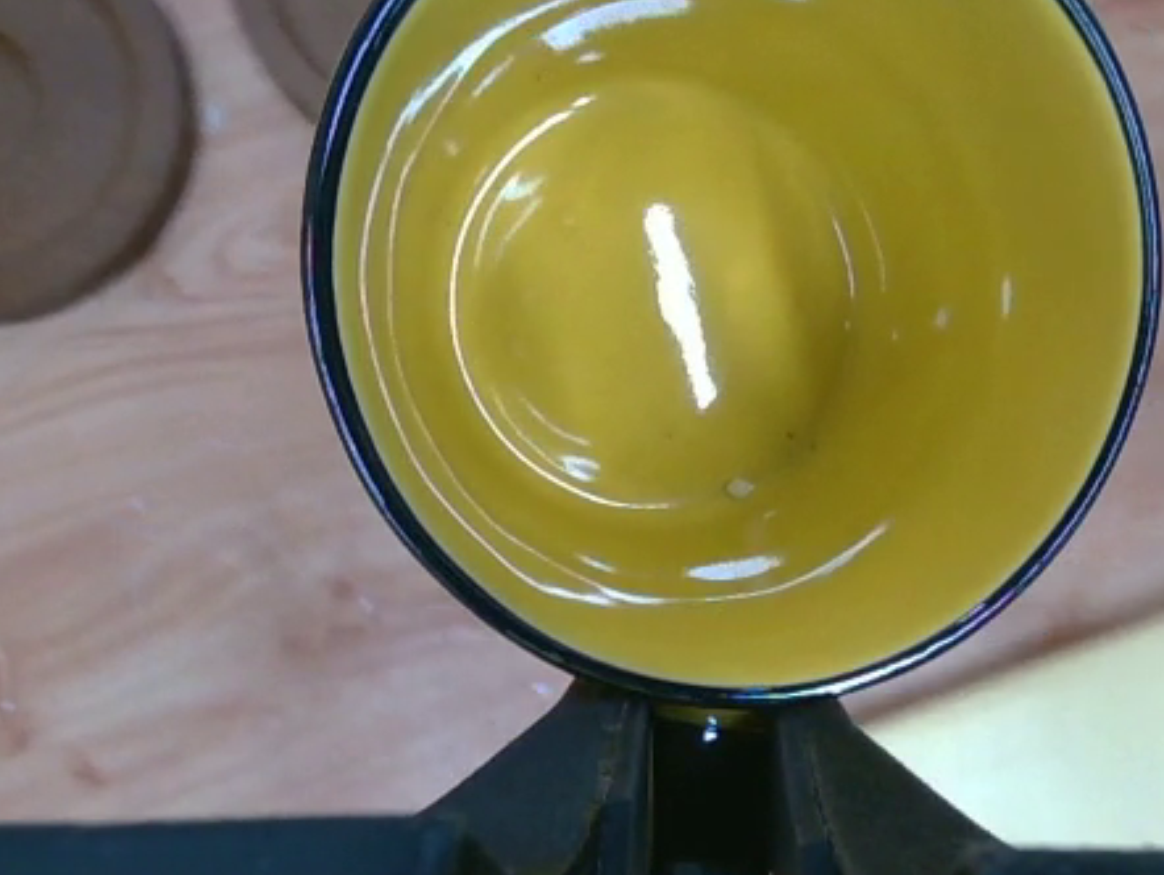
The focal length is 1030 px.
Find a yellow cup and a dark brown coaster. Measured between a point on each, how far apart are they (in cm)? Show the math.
Yellow cup: at (733, 262), depth: about 12.4 cm
Dark brown coaster: at (30, 130), depth: about 25.8 cm
Difference across the image: about 19.0 cm
Depth difference = 25.8 - 12.4 = 13.4 cm
Straight-line distance = sqrt(difference across the image^2 + depth difference^2) = sqrt(19.0^2 + 13.4^2) = 23.2 cm
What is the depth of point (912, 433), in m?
0.12
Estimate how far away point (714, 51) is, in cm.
11.3
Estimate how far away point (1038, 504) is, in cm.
11.4
